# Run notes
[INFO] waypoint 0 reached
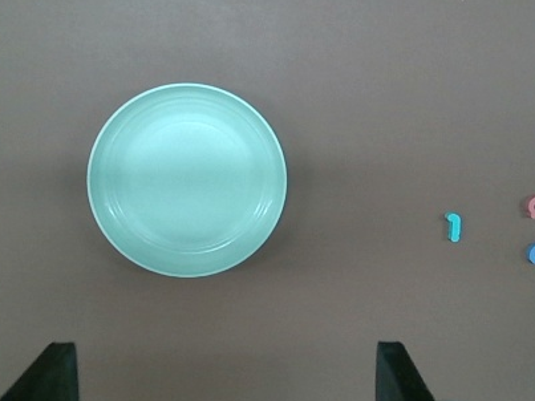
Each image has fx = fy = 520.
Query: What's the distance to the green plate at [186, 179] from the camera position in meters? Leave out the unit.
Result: 0.532
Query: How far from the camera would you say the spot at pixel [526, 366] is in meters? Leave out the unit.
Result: 0.637
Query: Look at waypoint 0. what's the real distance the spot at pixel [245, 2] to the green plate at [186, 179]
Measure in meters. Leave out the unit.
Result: 0.190
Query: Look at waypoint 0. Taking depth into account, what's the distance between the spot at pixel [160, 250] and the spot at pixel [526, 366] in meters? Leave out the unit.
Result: 0.459
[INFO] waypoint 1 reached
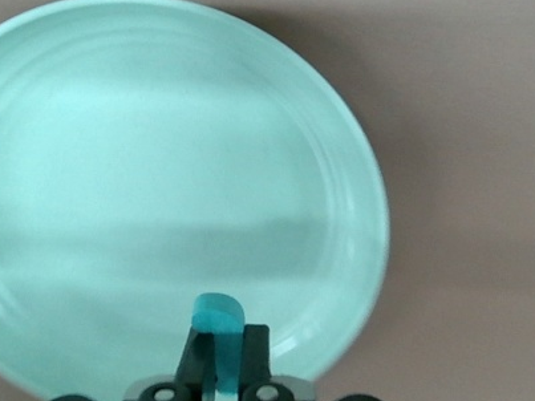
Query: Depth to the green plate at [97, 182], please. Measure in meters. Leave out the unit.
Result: 0.224
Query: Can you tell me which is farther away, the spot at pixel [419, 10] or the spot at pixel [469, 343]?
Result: spot at pixel [469, 343]
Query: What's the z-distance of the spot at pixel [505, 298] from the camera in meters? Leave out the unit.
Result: 0.256
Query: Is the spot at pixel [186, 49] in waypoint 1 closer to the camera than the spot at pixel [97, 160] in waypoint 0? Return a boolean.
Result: True
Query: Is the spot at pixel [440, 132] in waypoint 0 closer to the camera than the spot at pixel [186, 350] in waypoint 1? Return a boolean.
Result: False
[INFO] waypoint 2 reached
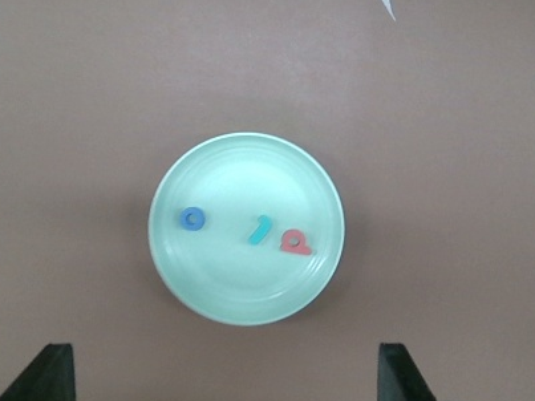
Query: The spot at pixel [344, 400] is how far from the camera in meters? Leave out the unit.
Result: 0.577
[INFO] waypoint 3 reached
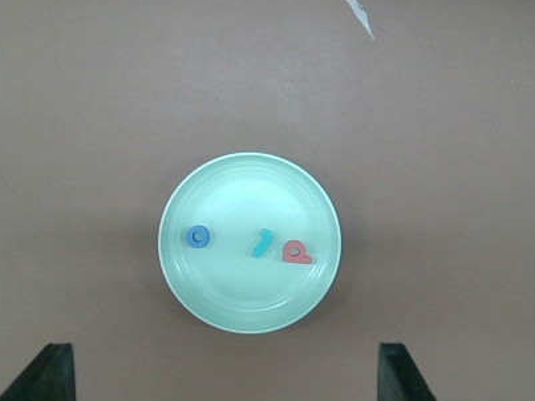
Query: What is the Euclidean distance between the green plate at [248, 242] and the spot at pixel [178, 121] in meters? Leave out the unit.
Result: 0.156
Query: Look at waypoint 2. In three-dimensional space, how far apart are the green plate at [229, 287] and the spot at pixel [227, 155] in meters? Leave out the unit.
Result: 0.140
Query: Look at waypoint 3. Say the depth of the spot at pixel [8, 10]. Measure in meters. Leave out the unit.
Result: 0.552
